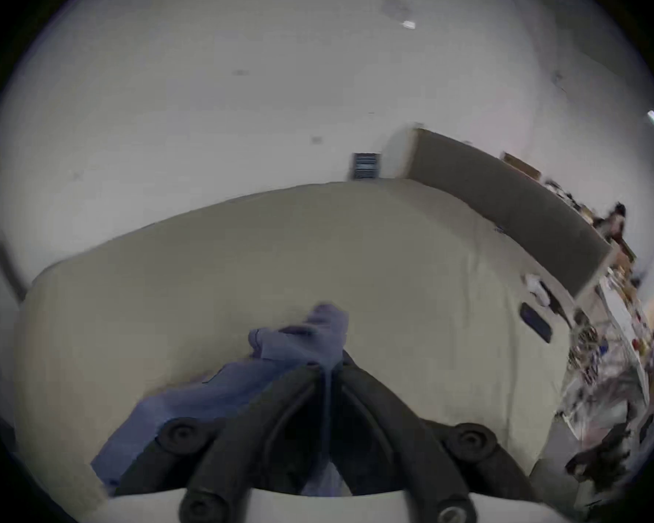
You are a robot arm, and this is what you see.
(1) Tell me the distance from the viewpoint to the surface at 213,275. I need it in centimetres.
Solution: 41.5 cm
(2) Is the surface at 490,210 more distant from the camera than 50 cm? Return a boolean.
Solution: true
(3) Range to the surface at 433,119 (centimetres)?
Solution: 102.5 cm
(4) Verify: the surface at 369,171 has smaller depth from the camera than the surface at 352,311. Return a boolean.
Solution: false
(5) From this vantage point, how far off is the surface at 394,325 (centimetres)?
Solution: 36.7 cm
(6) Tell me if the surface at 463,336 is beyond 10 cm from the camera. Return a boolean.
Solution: true
